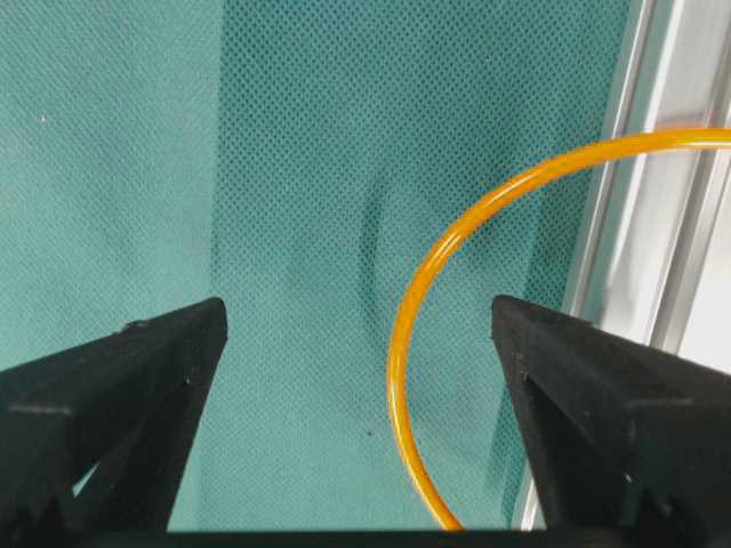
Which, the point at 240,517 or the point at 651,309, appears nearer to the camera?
the point at 651,309

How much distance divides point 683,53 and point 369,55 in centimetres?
7.1

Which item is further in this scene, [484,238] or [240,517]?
[240,517]

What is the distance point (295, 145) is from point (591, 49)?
7.6 cm

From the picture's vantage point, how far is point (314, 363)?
212mm

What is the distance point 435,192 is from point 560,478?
9.1 cm

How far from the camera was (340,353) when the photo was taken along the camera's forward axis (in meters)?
0.21

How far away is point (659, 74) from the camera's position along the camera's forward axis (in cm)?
15.7

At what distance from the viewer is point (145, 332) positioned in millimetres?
120

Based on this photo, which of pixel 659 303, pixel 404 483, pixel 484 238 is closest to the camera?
pixel 659 303

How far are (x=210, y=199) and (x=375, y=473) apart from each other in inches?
3.72

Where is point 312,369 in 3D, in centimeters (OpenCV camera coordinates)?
(-1.4, 2.4, 21.2)

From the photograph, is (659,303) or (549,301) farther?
(549,301)

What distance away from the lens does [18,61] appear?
0.611ft

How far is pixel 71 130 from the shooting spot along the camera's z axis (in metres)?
0.19

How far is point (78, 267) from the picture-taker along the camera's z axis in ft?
0.67

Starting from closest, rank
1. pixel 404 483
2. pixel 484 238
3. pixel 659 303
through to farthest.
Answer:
pixel 659 303 < pixel 484 238 < pixel 404 483

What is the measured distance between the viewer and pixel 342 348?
21.0 centimetres

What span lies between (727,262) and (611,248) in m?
0.03

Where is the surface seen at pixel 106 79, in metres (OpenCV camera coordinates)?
(-0.064, -0.052, 0.187)

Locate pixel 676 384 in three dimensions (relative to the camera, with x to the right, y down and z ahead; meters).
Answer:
(0.039, 0.012, 0.092)

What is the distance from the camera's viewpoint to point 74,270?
0.20 meters

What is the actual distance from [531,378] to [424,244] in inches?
2.88
